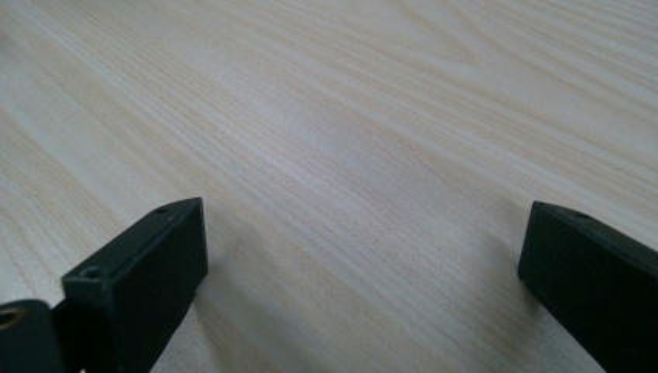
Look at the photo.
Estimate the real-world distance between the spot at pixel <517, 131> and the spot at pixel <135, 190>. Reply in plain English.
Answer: Roughly 13.4 centimetres.
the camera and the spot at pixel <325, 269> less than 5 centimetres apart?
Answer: no
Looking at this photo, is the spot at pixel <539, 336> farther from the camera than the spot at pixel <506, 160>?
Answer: no
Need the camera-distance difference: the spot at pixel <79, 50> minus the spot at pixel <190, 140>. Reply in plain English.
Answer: About 2.2 centimetres further away.
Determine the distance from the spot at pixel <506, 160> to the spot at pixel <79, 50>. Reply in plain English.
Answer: Best guess: 17.5 centimetres.
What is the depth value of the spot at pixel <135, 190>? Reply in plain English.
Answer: Around 11.0 centimetres.
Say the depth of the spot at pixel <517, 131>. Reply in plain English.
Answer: About 12.2 centimetres.
